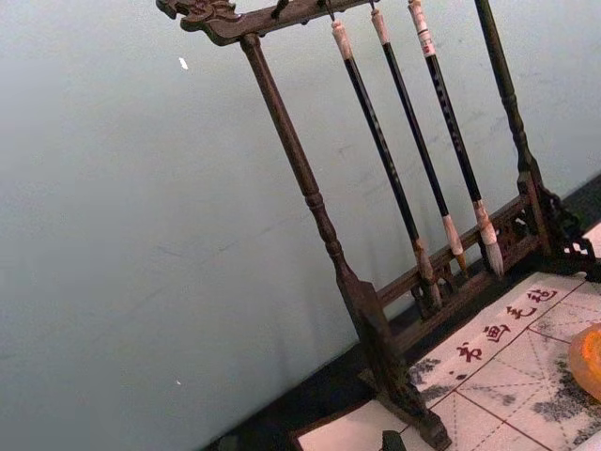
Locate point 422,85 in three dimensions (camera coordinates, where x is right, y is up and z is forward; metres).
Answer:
(0.138, 0.153, 0.422)

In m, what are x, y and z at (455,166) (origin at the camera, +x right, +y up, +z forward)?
(0.191, 0.066, 0.458)

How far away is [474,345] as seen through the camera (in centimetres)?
27.5

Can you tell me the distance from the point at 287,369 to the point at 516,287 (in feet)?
0.834

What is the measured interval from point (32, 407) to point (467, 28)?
600 millimetres

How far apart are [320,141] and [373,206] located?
9.8 cm

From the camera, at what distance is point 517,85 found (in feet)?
1.549

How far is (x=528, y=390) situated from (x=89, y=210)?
36.4cm

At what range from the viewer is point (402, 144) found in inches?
16.79

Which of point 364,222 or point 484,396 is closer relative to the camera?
point 484,396

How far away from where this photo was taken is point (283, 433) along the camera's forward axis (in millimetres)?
290

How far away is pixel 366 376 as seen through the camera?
0.300 metres

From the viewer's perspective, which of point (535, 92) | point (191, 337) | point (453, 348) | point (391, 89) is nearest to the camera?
point (453, 348)

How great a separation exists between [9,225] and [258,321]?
0.242 m

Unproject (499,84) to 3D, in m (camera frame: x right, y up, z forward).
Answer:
(0.167, 0.115, 0.311)

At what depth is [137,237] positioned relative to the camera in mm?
343

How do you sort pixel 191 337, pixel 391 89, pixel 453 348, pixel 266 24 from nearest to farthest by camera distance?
pixel 266 24 < pixel 453 348 < pixel 191 337 < pixel 391 89

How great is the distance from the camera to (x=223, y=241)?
0.371 meters

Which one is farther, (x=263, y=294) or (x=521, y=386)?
(x=263, y=294)

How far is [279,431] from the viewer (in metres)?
0.293

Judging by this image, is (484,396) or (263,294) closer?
(484,396)

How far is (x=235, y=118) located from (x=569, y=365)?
1.070 ft

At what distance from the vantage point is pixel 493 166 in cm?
47.9
